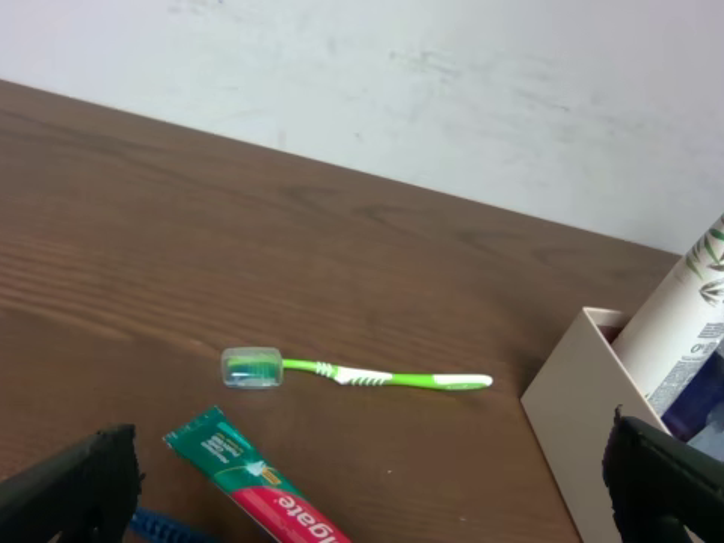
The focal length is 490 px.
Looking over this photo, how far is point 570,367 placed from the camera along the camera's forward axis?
30.7 cm

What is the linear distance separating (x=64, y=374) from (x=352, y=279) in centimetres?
22.5

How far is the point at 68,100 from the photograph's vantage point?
0.564 metres

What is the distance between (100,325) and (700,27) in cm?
63.1

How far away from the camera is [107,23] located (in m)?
0.525

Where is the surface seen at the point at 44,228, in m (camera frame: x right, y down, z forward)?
(-0.245, -0.033, 0.376)

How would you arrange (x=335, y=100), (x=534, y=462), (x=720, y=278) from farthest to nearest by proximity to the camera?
(x=335, y=100), (x=534, y=462), (x=720, y=278)

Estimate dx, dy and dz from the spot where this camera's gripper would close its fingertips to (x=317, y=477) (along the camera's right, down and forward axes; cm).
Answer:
(-2.4, 7.9, 17.3)

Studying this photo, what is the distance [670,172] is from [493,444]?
18.69 inches

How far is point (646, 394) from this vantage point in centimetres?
29.1

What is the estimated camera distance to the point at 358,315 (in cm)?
39.0

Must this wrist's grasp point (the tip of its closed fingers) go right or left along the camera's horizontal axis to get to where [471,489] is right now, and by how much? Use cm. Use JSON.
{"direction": "right", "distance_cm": 6.5}

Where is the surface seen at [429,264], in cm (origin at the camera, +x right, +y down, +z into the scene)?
(6.6, -0.7, 48.0)

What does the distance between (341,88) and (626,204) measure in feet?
1.290

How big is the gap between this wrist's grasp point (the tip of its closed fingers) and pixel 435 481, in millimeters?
215

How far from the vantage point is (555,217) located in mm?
646

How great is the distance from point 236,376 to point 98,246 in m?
0.167

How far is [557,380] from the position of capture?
31.9cm

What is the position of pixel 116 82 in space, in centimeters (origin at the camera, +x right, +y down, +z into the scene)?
(-28.2, -21.8, 56.0)

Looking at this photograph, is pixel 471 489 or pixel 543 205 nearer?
pixel 471 489

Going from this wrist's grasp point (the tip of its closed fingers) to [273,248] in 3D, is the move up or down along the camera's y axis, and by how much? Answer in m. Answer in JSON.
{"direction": "up", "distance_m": 0.055}

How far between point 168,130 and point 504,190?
41.6 centimetres

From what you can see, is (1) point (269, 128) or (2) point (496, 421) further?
(1) point (269, 128)

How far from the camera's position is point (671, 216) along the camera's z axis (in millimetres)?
641

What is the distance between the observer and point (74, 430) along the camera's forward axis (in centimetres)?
25.4

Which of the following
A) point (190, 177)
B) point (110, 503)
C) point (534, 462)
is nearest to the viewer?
point (110, 503)

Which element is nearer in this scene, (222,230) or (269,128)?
(222,230)
